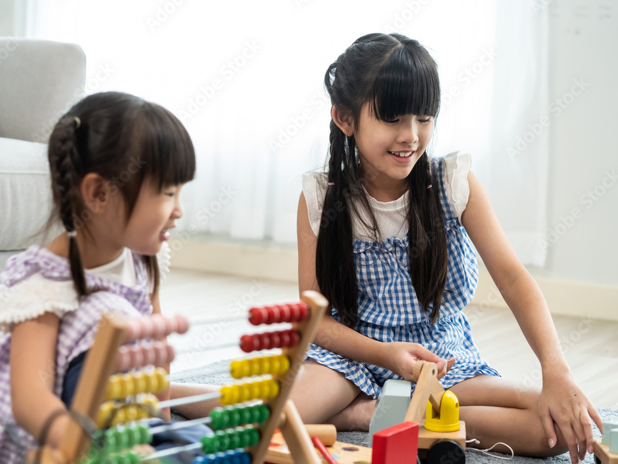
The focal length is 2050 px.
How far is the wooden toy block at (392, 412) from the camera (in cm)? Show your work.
Edge pixels: (392, 379), (370, 439)
Physical size ~ 7.7 cm
Size in pixels = sqrt((392 - 370)**2 + (439 - 379)**2) = 64 px
Distance from the camera = focal length * physical size / size in pixels = 2050 * 7.7 / 64 = 246.6 cm
